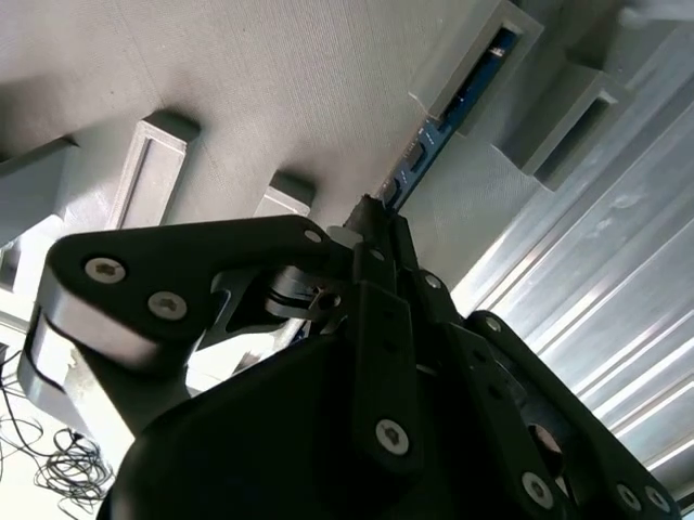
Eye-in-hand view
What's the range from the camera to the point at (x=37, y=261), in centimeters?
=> 19.3 centimeters
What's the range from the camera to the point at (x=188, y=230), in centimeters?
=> 9.6 centimeters
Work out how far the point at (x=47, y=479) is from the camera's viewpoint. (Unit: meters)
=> 1.470 meters
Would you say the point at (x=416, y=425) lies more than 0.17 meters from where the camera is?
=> no
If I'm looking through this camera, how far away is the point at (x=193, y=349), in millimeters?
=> 76 millimeters
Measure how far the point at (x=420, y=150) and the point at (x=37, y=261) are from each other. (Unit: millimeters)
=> 177 millimeters
